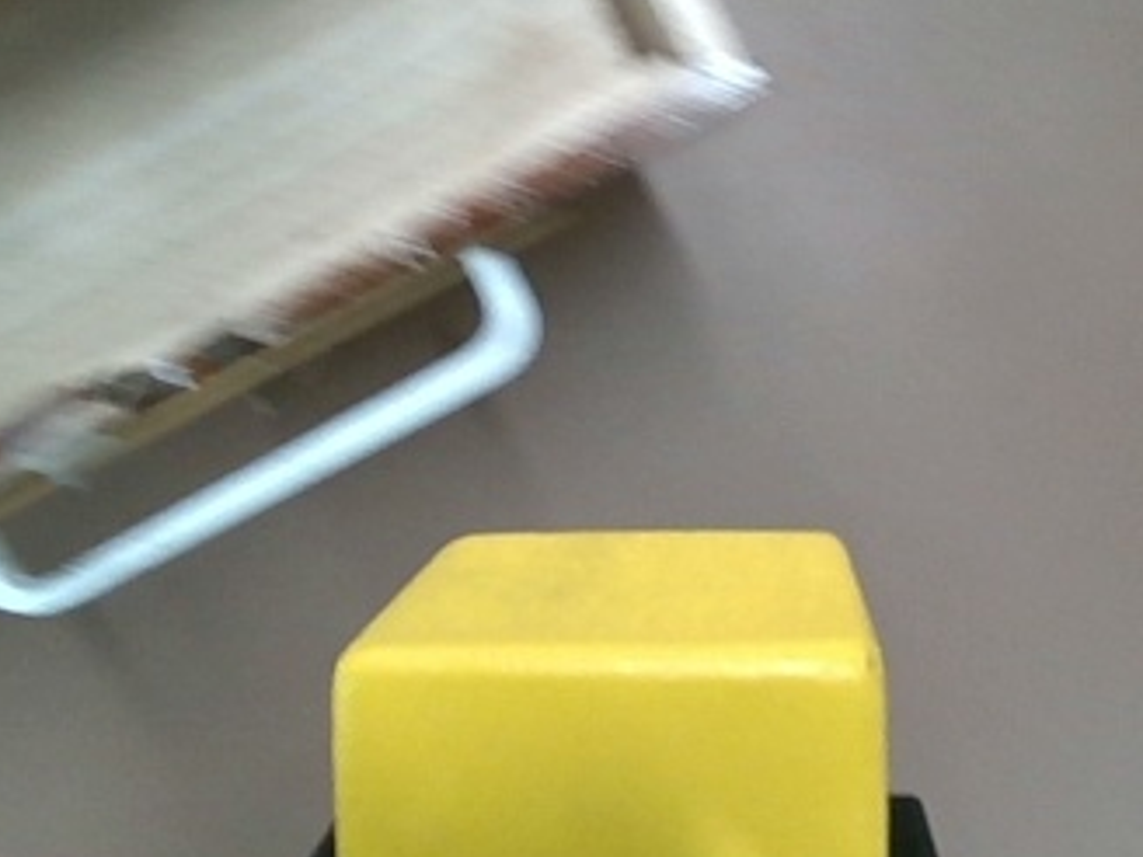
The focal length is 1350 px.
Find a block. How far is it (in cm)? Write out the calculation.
Position in the image: (611, 740)
Edge pixels: (339, 846), (883, 846)
Size in pixels = 883 - 339 = 544 px
Real size ~ 5.1 cm
Distance from the camera = focal length * real size / size in pixels = 1350 * 5.1 / 544 = 12.7 cm
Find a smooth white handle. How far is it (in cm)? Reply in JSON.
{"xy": [503, 339], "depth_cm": 38.3}
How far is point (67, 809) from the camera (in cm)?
50.9
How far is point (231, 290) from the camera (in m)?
0.394
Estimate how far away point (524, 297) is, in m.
0.523
